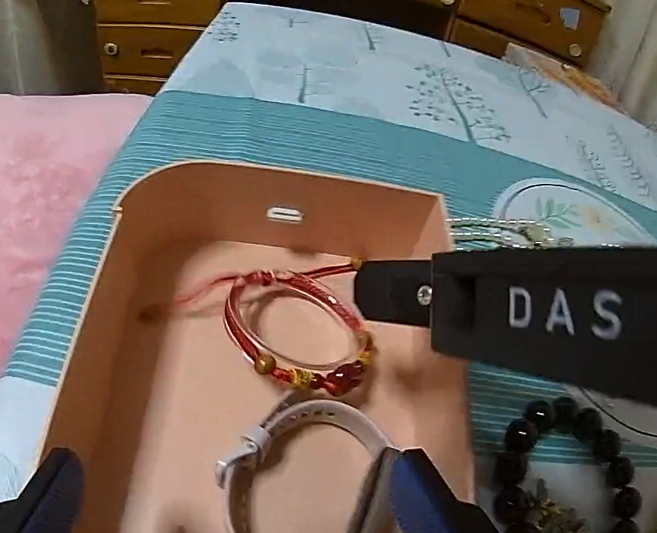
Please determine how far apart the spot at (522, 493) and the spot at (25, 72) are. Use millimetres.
roughly 1278 millimetres
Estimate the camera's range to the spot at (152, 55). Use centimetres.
roughly 105.2 centimetres
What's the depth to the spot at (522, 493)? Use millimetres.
roughly 164 millimetres
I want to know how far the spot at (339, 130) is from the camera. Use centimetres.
roughly 30.8 centimetres
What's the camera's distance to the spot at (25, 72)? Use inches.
roughly 37.4 inches
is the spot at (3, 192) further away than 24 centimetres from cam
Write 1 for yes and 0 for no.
1
